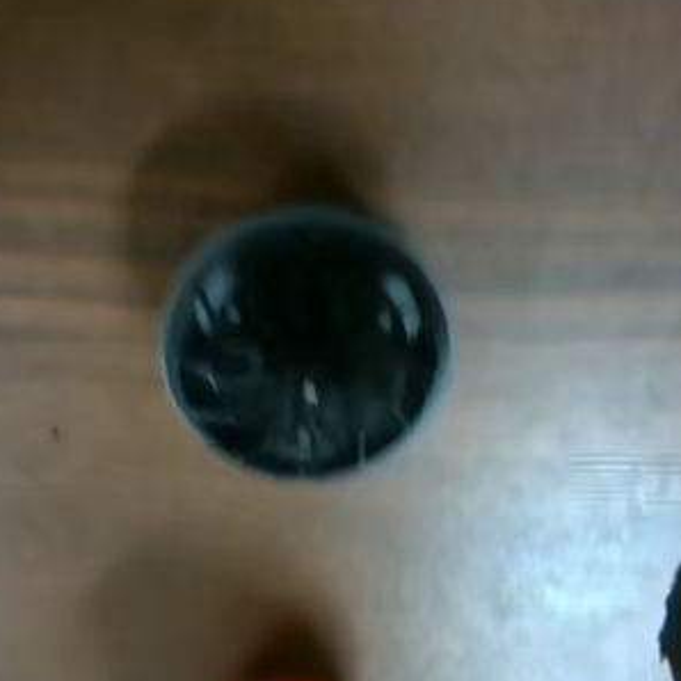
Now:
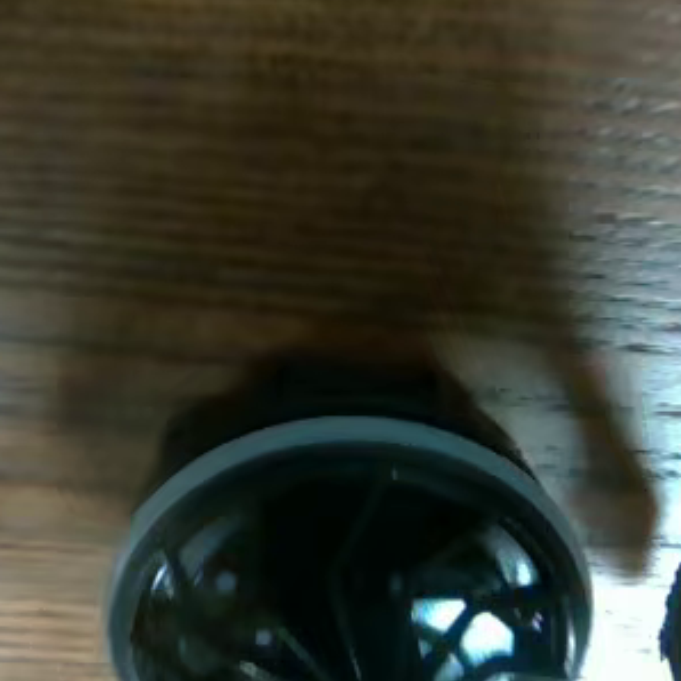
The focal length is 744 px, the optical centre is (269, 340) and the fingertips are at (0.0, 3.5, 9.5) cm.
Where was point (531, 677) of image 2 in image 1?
[417, 365]
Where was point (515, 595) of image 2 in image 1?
[400, 314]
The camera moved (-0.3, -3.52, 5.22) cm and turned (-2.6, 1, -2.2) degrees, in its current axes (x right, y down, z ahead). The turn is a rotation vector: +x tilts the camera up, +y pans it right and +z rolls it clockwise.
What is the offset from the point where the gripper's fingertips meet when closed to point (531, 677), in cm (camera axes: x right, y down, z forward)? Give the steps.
Same point in image 1: (417, 365)
Lens distortion: small
With the camera's turn undone = (417, 365) rotated by (2.6, -1, 2.2) degrees = (403, 337)
Disparity in y = 337 − 677 = -340 px
Pixels from centre = 337 − 340 = -3 px
Depth = (focal length × move down − pixels from centre × move ahead) ÷ disparity = (744 × (-3.52) − (-3) × 5.22) ÷ (-340) = (-2618.88 − (-15.66)) ÷ (-340) = -2603.22 ÷ (-340) = 7.7 cm
Right of the camera = (x − centre x) × depth ÷ focal length = (531 − 269) × 7.7 ÷ 744 = 2.7 cm
Down from the camera = (y − centre y) × depth ÷ focal length = (677 − 340) × 7.7 ÷ 744 = 3.5 cm
From the fingertips = (right, down, depth) − fingertips = (2.7, 3.5, 7.7) − (0.0, 3.5, 9.5) = (2.7, 0.0, -1.8) cm
Between the fingers? maybe
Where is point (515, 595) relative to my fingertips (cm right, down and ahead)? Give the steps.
Same point in image 1: (400, 314)
Lens distortion: small
With the camera's turn undone = (400, 314) rotated by (2.6, -1, 2.2) degrees = (389, 285)
Disparity in y = 285 − 595 = -310 px
Pixels from centre = 285 − 340 = -55 px
Depth = (focal length × move down − pixels from centre × move ahead) ÷ disparity = (744 × (-3.52) − (-55) × 5.22) ÷ (-310) = (-2618.88 − (-287.1)) ÷ (-310) = -2331.78 ÷ (-310) = 7.5 cm
Right of the camera = (x − centre x) × depth ÷ focal length = (515 − 269) × 7.5 ÷ 744 = 2.5 cm
Down from the camera = (y − centre y) × depth ÷ focal length = (595 − 340) × 7.5 ÷ 744 = 2.6 cm
From the fingertips = (right, down, depth) − fingertips = (2.5, 2.6, 7.5) − (0.0, 3.5, 9.5) = (2.5, -0.9, -2.0) cm
Between the fingers? maybe
